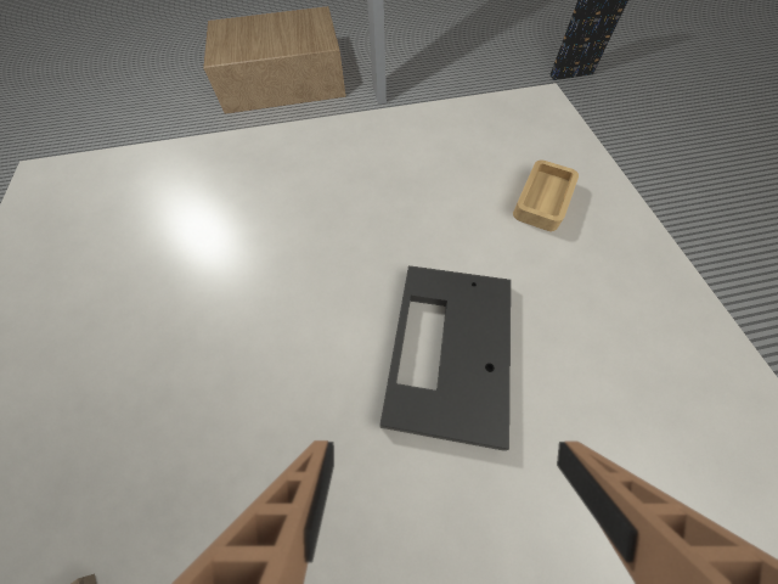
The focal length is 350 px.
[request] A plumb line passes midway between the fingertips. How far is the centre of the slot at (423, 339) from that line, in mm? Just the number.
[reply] 88
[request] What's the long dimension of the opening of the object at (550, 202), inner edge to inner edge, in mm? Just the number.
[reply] 62
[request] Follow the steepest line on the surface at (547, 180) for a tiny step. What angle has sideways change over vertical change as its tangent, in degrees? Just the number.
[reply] 89
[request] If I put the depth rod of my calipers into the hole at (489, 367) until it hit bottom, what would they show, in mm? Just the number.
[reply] 9
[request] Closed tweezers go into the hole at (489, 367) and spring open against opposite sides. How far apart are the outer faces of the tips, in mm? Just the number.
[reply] 7
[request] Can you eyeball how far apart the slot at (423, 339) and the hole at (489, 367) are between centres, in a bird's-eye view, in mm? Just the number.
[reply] 52
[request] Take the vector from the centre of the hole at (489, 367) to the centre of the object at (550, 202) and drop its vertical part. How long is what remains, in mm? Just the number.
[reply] 188
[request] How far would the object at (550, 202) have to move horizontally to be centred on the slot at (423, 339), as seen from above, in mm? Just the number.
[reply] 195
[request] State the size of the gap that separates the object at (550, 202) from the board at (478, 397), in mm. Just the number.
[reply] 73
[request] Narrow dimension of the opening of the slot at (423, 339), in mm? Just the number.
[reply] 30
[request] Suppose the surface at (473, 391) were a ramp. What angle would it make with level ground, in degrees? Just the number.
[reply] 0
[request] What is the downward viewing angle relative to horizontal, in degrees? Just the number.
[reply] 61
